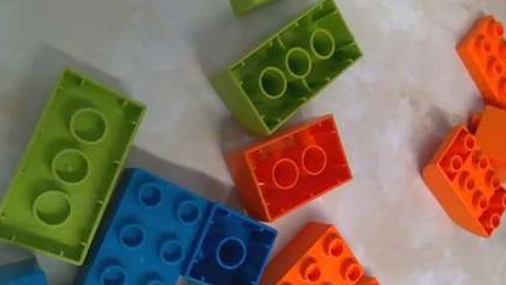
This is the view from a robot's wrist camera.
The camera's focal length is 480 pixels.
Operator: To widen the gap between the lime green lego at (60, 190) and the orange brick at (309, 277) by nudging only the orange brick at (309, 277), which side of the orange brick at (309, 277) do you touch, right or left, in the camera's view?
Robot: left
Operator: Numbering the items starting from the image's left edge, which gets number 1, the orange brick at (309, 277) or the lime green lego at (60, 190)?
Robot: the lime green lego
